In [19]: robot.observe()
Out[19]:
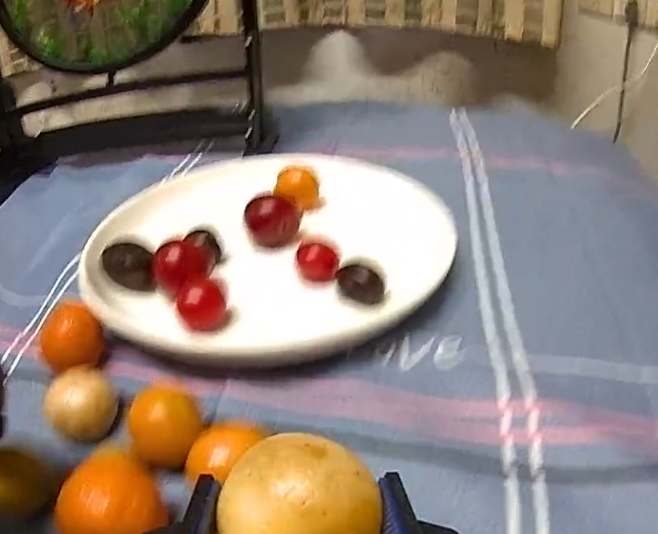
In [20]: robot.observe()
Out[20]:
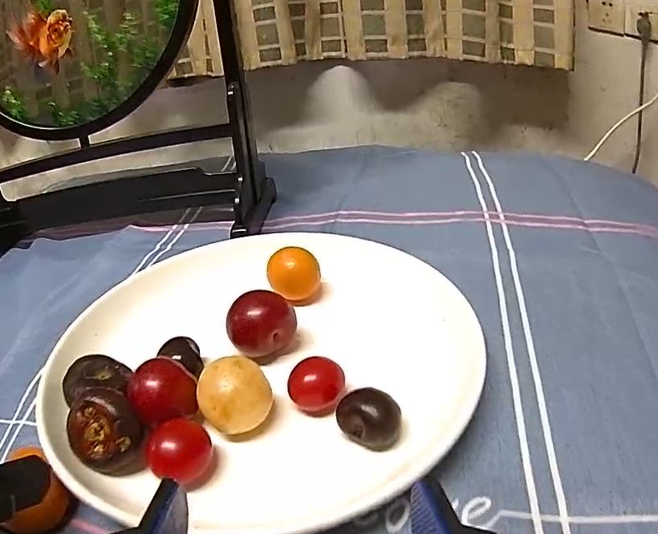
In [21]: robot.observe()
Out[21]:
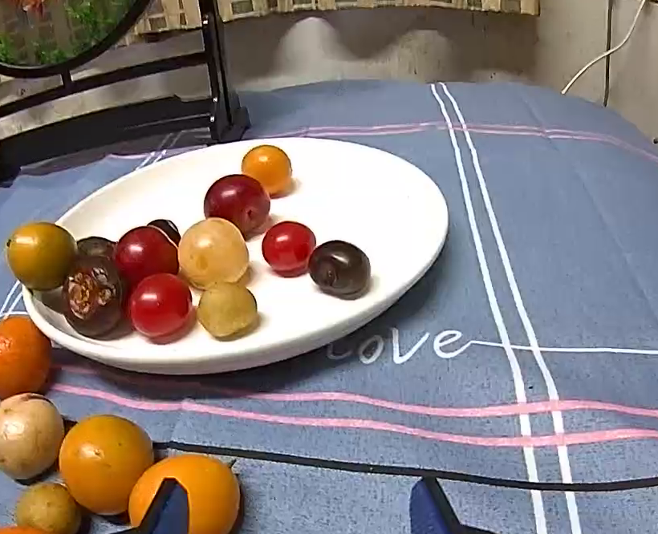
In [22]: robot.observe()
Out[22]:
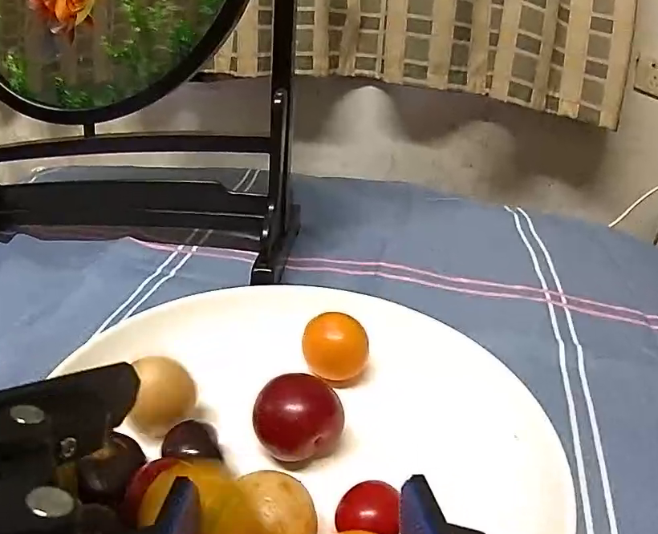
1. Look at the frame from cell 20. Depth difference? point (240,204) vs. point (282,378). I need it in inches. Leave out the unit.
6.0
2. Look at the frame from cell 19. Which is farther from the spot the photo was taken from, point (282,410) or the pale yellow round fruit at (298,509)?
point (282,410)
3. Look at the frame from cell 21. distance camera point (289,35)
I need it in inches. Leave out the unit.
40.8
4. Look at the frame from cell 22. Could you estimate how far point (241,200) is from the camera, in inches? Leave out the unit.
15.7
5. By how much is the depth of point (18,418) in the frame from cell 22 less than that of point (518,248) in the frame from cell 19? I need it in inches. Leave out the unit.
10.8
